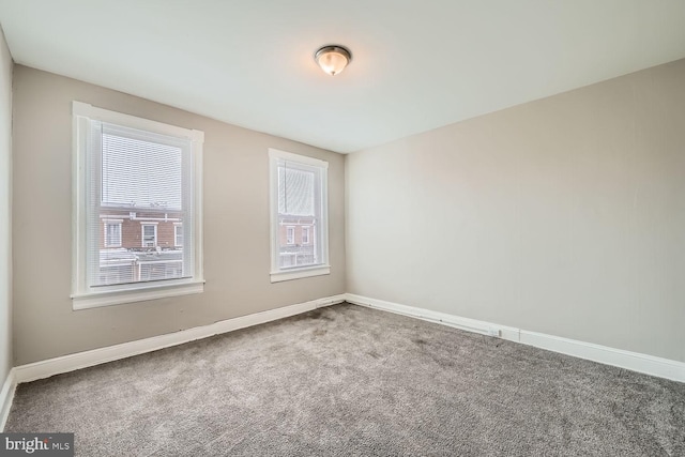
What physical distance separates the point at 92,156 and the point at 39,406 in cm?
198

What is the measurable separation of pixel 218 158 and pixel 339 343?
254 centimetres

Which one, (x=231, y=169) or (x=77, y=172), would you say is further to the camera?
(x=231, y=169)

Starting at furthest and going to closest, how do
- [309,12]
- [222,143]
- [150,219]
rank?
[222,143] > [150,219] > [309,12]

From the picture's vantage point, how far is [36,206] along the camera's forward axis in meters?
2.35

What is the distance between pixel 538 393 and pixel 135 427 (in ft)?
8.88

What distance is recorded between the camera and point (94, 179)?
261 cm

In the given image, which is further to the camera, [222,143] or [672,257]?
[222,143]

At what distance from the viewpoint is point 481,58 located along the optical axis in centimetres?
226

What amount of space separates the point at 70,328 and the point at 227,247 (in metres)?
1.52

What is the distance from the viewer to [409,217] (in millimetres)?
4070

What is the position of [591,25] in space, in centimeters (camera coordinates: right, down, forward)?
(165, -135, 190)

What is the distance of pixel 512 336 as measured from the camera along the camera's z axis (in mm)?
3088

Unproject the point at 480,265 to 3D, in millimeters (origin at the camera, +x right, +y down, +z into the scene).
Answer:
(1616, 440, 3375)

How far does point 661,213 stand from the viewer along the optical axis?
7.73 feet

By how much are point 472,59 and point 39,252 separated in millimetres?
3842

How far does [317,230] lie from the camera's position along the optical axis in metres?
4.59

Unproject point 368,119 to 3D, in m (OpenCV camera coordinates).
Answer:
(0.31, -1.31, 3.44)

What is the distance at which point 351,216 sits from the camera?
4.86m

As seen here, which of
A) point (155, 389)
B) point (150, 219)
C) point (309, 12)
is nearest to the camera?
point (309, 12)

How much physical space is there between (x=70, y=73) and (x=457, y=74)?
3.32 metres

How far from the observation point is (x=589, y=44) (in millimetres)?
2092
